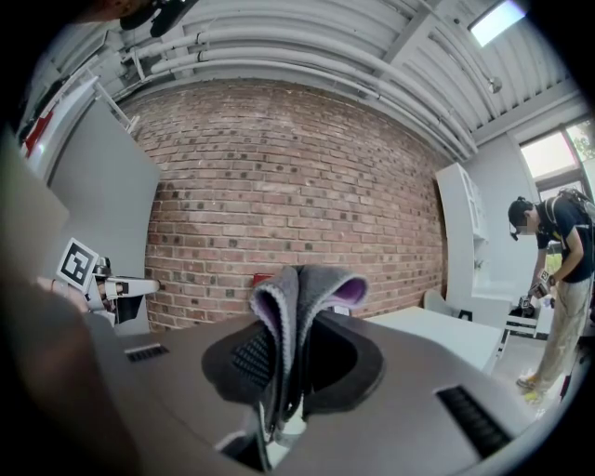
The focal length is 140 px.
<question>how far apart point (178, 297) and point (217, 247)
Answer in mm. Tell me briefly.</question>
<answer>Estimated: 328 millimetres.</answer>
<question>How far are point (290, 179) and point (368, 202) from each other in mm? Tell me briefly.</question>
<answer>Around 505 millimetres, point to point.</answer>
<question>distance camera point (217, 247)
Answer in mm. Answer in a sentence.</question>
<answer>The camera is 602 millimetres from point (217, 247).</answer>
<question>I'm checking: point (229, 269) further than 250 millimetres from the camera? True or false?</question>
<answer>true</answer>
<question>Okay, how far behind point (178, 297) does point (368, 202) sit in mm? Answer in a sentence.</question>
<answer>It's 296 millimetres deeper.</answer>
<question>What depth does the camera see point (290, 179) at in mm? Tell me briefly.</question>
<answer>719 millimetres from the camera.</answer>
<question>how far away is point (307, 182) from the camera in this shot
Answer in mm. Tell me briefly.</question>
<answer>Roughly 739 millimetres from the viewpoint.</answer>
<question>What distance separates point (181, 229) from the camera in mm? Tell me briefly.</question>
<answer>Looks like 567 millimetres.</answer>
